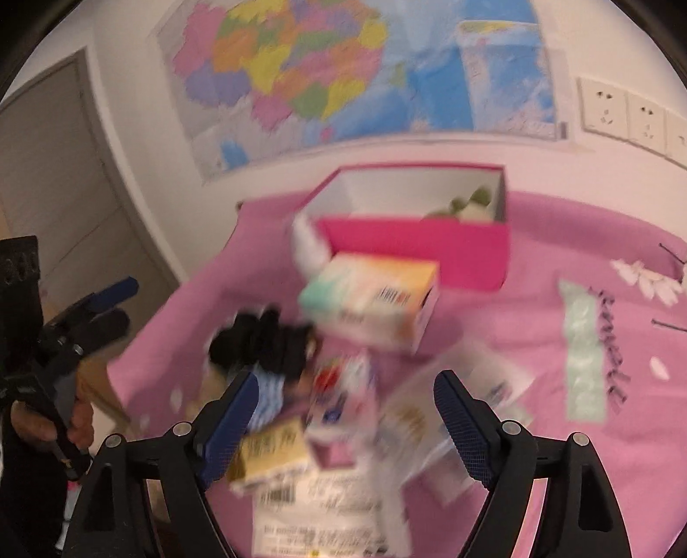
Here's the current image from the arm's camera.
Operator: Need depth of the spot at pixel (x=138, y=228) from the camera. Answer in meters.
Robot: roughly 1.114 m
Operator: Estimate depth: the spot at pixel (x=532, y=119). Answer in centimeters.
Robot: roughly 26.7 cm
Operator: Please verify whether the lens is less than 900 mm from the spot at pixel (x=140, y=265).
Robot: no
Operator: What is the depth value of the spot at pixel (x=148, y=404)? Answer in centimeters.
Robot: roughly 27.8 cm
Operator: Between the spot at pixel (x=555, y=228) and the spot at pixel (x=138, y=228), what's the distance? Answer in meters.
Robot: roughly 1.638 m
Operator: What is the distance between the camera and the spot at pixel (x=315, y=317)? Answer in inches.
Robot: roughly 11.3 in
